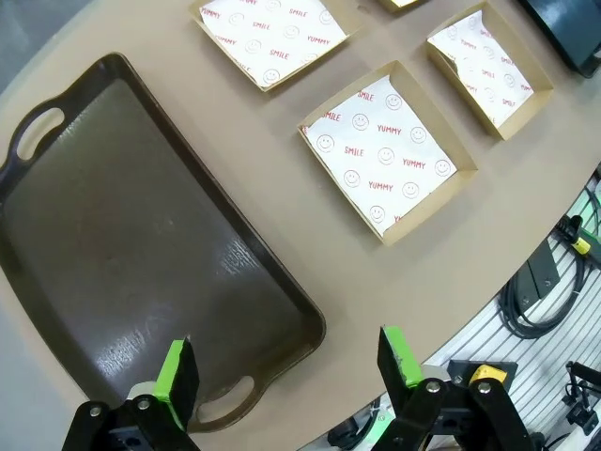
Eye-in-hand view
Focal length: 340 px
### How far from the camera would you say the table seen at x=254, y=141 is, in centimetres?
It's 33.6 centimetres away.

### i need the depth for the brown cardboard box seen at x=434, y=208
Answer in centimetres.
Somewhere near 32.6 centimetres.

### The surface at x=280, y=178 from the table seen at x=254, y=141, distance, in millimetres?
That's roughly 46 millimetres.

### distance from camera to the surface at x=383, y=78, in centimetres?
About 32.8 centimetres.

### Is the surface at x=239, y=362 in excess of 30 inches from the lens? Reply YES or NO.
NO

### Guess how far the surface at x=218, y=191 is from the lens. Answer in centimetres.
About 30.9 centimetres from the camera.

